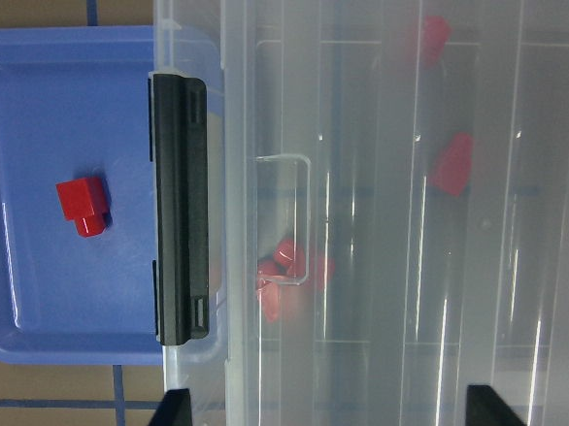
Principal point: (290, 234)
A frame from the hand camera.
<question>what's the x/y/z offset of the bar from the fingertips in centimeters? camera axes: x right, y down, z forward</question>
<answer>-8.4, -7.7, 13.2</answer>
